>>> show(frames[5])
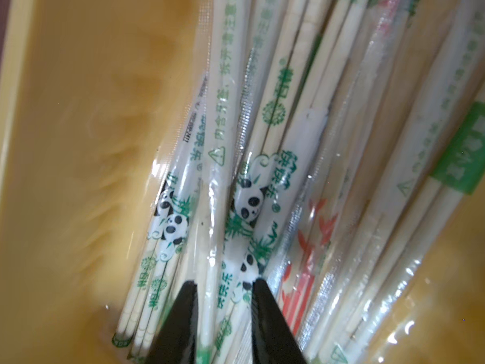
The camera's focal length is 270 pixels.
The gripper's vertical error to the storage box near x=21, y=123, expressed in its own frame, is 61mm up.
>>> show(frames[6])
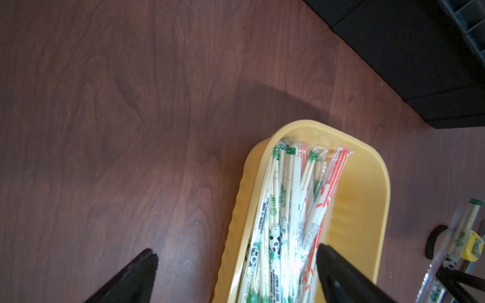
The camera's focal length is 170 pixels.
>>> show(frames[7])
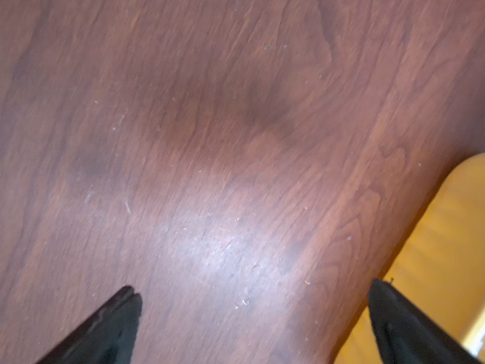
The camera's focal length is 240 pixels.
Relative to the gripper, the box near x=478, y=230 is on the right.
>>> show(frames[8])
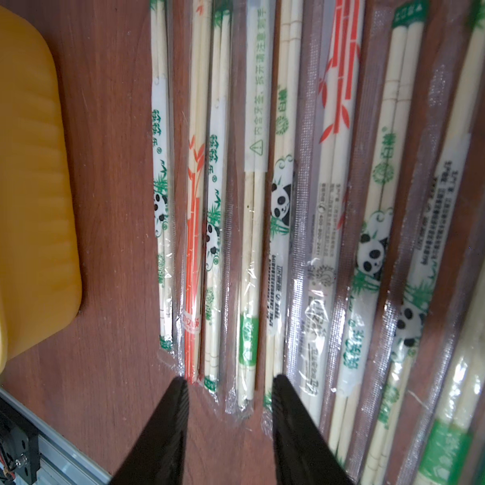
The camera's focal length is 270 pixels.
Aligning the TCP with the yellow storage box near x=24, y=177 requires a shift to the left.
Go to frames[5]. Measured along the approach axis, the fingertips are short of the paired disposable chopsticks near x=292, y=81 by 30mm.
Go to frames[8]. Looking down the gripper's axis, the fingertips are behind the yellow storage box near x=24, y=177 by 101mm.
